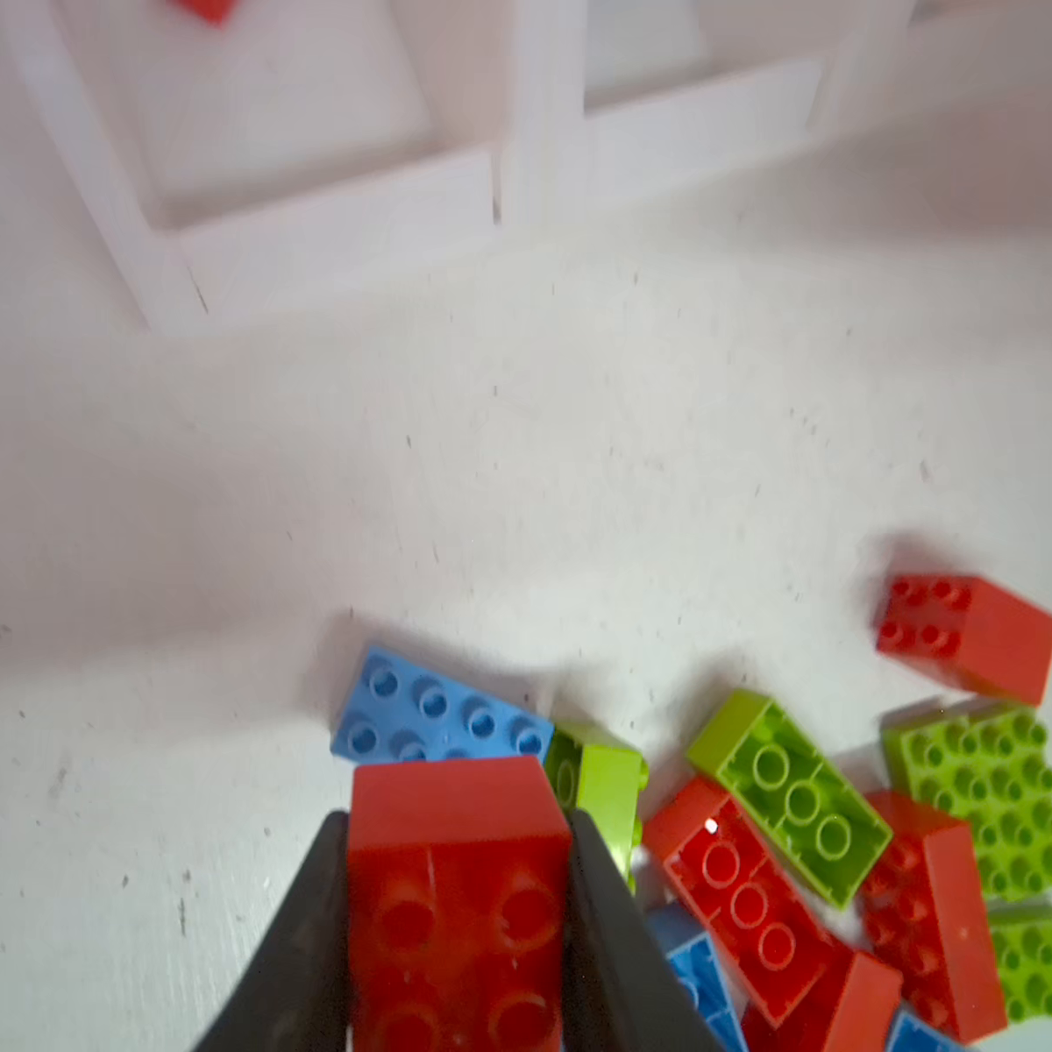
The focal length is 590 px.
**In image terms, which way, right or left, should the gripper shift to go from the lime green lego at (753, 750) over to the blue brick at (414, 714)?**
left

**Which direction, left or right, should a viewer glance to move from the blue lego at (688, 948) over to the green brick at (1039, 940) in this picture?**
right

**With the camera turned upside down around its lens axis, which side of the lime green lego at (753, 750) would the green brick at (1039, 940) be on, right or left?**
left

